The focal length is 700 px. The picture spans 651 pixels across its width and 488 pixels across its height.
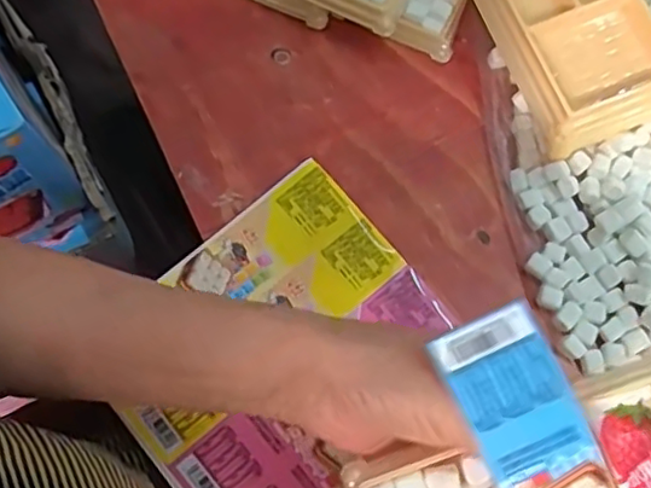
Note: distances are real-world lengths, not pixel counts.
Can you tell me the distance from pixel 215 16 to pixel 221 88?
0.175 ft

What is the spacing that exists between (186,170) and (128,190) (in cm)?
65.5

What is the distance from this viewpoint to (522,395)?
23.7 centimetres

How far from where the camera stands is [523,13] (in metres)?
0.40

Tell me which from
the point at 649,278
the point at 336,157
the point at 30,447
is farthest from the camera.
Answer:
the point at 336,157

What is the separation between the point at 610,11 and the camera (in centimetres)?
39.1

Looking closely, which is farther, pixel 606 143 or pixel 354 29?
pixel 354 29

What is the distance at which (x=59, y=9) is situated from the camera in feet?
3.72

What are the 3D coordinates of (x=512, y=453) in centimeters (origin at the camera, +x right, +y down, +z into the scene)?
(6.5, 7.3, 23.7)

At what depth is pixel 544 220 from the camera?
401mm

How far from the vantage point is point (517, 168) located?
0.41 m

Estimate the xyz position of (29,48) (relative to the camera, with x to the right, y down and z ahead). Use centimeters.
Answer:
(-20.9, -13.8, 52.2)

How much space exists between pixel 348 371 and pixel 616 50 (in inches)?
10.37

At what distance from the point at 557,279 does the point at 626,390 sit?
13.9 cm

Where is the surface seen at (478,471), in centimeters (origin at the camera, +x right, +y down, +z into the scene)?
(5.9, 8.8, 26.3)

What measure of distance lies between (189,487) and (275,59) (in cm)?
25.7

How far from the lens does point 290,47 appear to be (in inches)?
17.57

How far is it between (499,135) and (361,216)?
0.322 feet

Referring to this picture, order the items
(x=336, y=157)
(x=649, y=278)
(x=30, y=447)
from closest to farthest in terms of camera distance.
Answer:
1. (x=30, y=447)
2. (x=649, y=278)
3. (x=336, y=157)

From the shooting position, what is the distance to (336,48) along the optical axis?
44.9 centimetres

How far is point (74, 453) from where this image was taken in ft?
0.97

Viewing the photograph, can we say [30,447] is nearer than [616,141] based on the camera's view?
Yes
